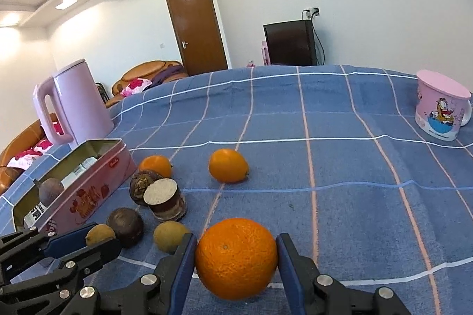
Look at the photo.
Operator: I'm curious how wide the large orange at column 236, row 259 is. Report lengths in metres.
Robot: 0.043 metres.
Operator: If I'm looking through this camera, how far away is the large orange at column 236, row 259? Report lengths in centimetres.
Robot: 9.8 centimetres.
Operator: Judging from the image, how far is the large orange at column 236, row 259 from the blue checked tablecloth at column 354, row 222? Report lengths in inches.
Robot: 4.1 inches.
